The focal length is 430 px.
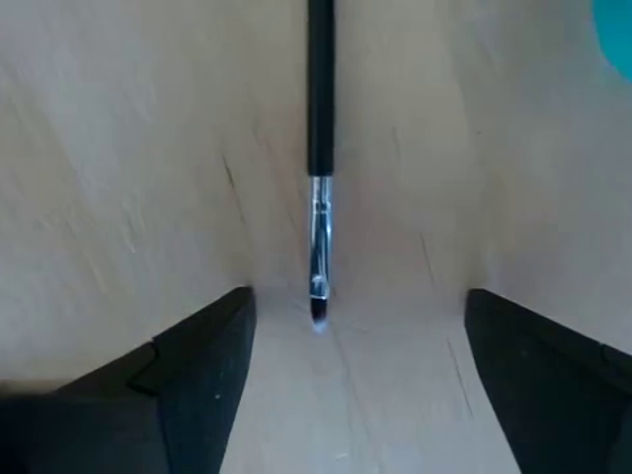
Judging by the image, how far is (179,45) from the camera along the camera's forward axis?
96 mm

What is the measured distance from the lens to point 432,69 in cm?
9.6

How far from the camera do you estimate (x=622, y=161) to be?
0.328 ft

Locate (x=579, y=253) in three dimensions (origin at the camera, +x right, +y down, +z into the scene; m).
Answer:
(0.066, 0.004, 0.105)

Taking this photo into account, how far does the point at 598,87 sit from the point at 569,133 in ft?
0.039

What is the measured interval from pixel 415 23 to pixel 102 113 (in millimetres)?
74

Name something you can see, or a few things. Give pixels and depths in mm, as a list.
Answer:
- dark-handled brush (319,157): 98 mm

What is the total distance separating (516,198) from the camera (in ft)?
0.336

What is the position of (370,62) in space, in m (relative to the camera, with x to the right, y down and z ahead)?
(0.012, -0.039, 0.096)

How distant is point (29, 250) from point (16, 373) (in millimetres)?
35

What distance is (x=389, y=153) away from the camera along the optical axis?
0.101m

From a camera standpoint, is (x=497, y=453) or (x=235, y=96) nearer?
(x=235, y=96)

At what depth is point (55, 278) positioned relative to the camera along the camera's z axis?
10.9cm

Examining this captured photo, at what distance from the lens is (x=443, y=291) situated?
108 mm

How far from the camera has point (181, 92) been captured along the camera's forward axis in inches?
3.87

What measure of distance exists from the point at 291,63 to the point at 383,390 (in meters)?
0.086
